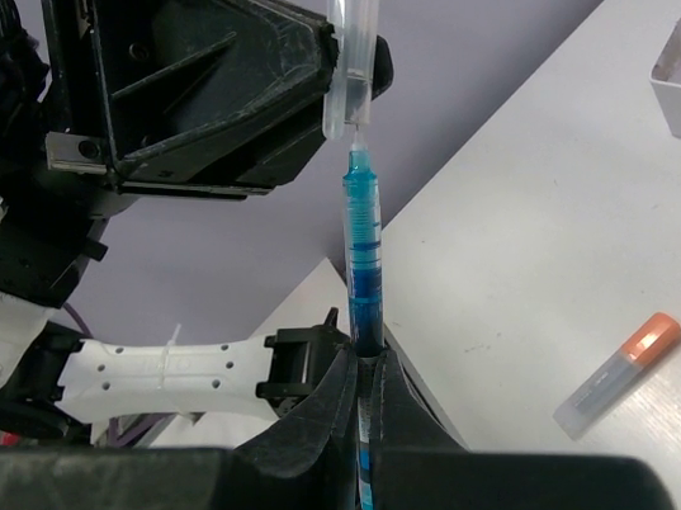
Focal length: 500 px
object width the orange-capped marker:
0.022m
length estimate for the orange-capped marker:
0.117m
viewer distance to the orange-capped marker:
0.368m
